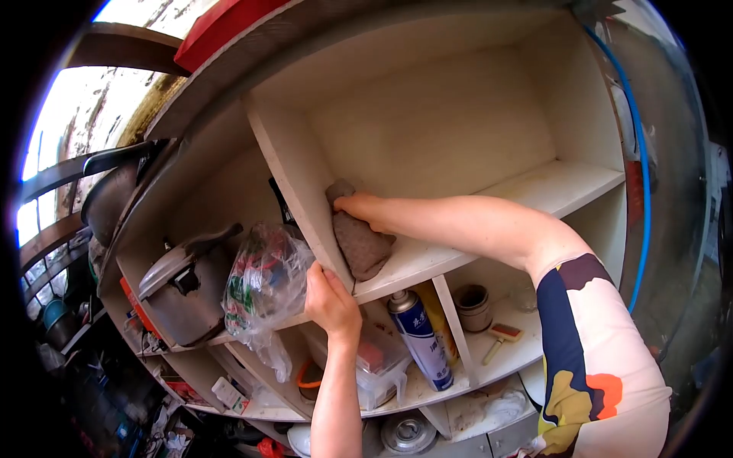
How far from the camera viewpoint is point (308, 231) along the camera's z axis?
0.320 metres

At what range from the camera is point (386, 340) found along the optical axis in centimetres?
56.1

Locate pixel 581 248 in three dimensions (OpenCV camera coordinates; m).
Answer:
(0.192, 0.008, 0.162)

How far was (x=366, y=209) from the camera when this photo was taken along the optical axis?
0.366 meters

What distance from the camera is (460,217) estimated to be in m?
0.265

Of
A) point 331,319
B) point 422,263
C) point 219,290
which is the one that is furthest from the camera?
point 219,290

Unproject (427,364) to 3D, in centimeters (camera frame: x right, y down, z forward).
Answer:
(10.1, 26.2, 43.5)

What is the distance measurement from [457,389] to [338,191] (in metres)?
0.528

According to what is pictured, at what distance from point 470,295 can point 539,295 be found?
19.04 inches

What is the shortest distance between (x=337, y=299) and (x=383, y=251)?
0.437 ft

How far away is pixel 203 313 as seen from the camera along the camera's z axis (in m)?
0.391

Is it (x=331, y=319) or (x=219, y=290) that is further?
(x=219, y=290)

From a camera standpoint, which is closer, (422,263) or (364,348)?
(422,263)

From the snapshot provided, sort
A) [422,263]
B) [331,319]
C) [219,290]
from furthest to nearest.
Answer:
1. [219,290]
2. [422,263]
3. [331,319]

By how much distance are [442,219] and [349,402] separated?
0.976 ft

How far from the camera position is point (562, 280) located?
0.159m

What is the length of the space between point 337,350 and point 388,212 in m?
0.219

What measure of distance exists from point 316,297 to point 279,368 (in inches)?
7.99

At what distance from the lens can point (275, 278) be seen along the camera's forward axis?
1.205 feet

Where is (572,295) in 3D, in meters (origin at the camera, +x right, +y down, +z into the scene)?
(0.159, 0.046, 0.140)

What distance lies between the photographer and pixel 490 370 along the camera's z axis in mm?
469

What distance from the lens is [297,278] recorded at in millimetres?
364
